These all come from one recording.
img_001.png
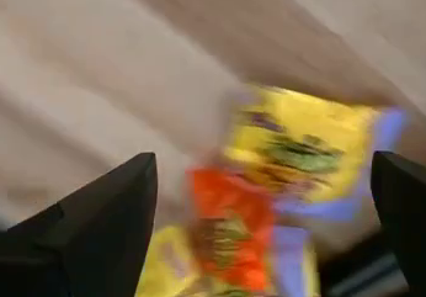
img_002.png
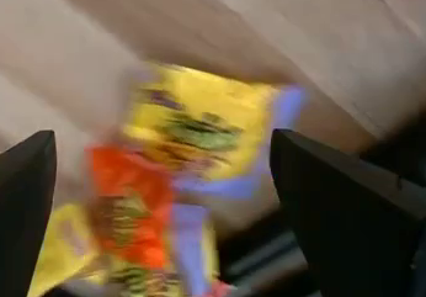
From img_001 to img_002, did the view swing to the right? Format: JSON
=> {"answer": "yes"}
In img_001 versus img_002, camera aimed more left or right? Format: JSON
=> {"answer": "left"}
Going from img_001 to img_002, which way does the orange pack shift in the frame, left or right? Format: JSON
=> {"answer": "left"}
